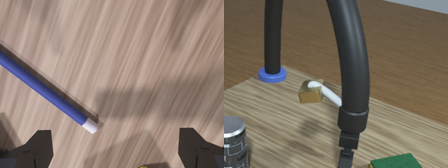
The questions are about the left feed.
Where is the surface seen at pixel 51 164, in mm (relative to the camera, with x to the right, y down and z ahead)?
(-54, 73, 207)

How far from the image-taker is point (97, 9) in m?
0.173

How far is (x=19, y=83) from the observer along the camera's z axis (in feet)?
0.617

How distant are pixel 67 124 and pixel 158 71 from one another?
8.9 cm

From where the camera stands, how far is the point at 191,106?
193mm

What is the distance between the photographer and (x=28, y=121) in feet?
0.645

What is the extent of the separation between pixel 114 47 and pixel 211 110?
98 mm

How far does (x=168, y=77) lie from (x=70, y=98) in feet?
0.272

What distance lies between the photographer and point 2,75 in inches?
7.33

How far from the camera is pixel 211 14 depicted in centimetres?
17.4

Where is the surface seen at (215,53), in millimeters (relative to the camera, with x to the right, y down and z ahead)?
(83, -24, 182)

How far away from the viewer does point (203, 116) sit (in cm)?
19.6

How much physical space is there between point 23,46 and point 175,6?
122 mm

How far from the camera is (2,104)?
19.3 cm

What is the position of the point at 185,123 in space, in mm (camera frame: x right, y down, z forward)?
(64, 35, 197)

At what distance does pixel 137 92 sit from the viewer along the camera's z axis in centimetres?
19.0

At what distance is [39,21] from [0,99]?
0.074 metres
